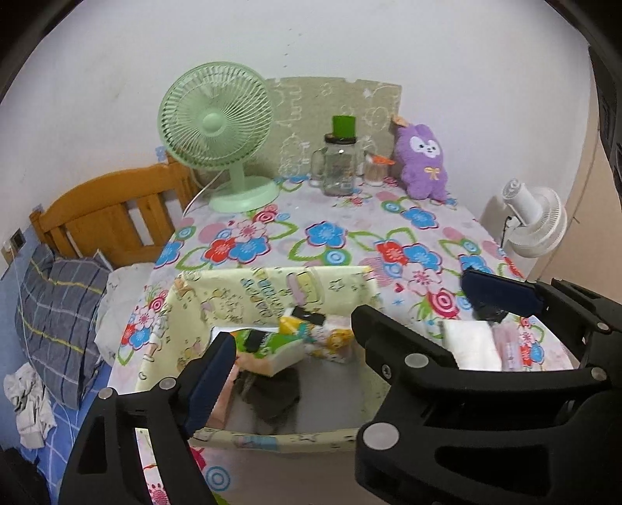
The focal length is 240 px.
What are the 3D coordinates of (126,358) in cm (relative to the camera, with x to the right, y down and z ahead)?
(-25.1, 11.7, 23.3)

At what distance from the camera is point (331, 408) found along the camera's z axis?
0.204 metres

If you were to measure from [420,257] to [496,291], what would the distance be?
27.7cm

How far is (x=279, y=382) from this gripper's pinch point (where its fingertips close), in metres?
0.092

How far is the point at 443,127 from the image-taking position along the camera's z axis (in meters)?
0.529

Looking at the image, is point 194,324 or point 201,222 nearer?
point 194,324

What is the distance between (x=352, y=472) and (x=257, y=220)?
1.450 feet

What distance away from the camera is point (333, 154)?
464mm

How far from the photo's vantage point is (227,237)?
1.382ft

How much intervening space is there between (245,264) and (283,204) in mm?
196

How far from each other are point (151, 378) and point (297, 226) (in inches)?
14.01

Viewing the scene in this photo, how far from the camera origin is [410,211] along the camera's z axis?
48.5 cm

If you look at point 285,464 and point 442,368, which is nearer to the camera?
point 442,368

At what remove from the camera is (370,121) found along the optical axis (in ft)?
1.729

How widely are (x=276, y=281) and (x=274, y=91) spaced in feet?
1.673

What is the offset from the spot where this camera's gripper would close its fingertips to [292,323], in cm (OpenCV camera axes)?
(-1.9, 1.4, 9.0)

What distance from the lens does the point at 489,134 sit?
524 mm

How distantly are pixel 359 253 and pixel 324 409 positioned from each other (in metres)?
0.248

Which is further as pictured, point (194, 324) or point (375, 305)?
point (194, 324)

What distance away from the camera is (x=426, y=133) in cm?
51.0

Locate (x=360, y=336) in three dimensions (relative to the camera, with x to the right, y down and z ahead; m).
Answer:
(0.019, 0.027, 0.095)

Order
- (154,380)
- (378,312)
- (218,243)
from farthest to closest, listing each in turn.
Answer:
(218,243) → (154,380) → (378,312)

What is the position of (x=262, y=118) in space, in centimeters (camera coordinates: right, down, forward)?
(-8.8, -26.5, 34.7)

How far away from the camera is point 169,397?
0.063m

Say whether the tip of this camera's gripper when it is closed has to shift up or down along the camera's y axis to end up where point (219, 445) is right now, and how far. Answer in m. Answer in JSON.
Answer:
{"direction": "down", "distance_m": 0.070}

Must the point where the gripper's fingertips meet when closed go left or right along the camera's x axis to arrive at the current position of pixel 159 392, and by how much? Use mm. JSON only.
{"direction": "left", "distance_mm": 55}

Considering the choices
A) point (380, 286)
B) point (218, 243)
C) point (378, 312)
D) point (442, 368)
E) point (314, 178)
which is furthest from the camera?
point (314, 178)
